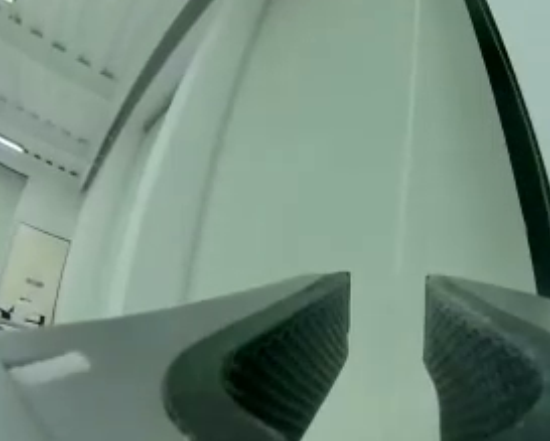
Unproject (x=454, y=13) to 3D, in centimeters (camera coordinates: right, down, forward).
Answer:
(22.4, -27.2, 28.8)

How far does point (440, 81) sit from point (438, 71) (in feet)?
0.056

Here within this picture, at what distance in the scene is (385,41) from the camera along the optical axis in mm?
385

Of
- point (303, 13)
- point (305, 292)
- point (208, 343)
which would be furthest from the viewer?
point (303, 13)

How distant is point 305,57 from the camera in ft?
1.900

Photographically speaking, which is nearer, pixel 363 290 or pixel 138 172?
pixel 363 290

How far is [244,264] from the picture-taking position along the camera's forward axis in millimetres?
541

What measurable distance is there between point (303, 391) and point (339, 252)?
0.273m

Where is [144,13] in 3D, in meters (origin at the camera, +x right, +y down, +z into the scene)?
(-0.850, -1.108, 1.563)

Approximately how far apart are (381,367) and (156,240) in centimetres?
59.5

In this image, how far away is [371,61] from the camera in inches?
15.76

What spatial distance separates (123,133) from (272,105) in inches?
81.04

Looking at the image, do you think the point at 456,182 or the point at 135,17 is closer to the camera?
the point at 456,182

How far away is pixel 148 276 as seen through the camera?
724 millimetres

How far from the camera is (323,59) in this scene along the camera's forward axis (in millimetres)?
517

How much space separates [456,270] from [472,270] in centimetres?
1.5

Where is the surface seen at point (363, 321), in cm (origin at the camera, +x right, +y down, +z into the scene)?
(8.5, 10.7, 31.4)

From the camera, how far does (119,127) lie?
2761 mm

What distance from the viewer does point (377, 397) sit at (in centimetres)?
28.2

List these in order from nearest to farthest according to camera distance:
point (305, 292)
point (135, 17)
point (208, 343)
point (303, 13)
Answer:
point (208, 343) → point (305, 292) → point (303, 13) → point (135, 17)

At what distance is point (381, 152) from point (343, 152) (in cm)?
6.9

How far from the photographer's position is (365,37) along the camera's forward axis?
0.429m

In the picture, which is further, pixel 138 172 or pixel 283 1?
pixel 138 172
